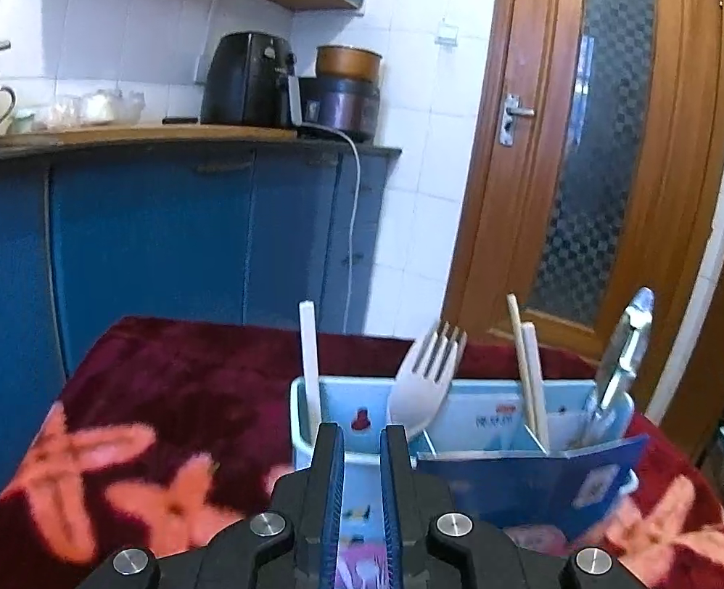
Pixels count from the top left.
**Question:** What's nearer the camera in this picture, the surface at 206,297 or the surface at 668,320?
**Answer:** the surface at 206,297

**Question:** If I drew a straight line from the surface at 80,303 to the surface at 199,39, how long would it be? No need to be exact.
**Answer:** approx. 1.03 m

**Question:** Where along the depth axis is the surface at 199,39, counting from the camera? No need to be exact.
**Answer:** approx. 1.20 m

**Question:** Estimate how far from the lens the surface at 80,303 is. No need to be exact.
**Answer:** approx. 0.59 m

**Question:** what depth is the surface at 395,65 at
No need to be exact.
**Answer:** approx. 1.49 m

